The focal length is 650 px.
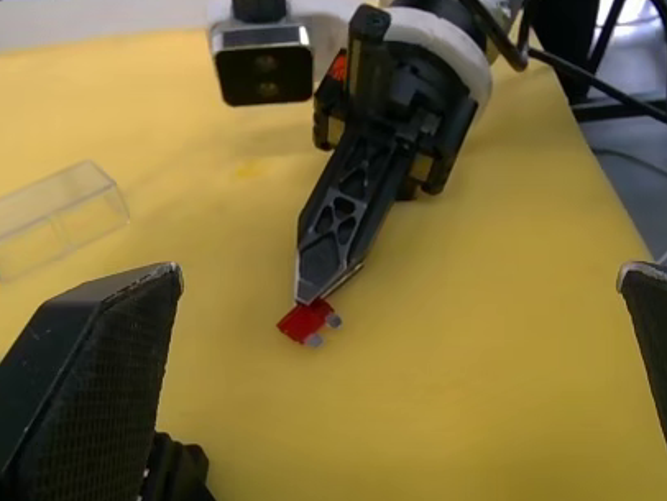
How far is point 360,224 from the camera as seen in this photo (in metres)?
0.249

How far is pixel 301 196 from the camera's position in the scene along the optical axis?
1.014 ft

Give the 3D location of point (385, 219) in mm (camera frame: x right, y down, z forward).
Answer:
(20, -13, 256)

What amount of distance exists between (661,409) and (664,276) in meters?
0.019

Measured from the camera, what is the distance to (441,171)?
270 mm

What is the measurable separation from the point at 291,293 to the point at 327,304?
1.9cm

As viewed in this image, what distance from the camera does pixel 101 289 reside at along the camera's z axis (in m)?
0.082

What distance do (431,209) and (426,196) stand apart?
11mm

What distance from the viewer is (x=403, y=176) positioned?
0.857ft

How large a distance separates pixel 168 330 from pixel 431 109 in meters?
0.188

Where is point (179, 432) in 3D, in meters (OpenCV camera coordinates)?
(-0.050, 0.059, 0.211)

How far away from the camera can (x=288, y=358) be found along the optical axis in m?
0.228

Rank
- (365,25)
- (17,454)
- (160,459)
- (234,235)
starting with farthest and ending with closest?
1. (234,235)
2. (365,25)
3. (160,459)
4. (17,454)

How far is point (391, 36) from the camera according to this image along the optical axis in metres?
0.258

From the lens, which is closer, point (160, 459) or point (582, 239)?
point (160, 459)

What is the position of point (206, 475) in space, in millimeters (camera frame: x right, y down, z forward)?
(-38, 67, 195)

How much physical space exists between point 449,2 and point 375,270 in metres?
0.117

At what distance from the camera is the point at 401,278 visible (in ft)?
0.827

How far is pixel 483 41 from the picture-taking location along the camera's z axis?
27.3cm

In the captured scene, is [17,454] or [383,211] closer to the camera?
[17,454]

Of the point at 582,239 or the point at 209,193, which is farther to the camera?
the point at 209,193

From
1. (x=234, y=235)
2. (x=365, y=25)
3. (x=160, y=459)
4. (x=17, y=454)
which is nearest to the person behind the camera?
(x=17, y=454)

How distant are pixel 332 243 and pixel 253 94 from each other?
71 mm
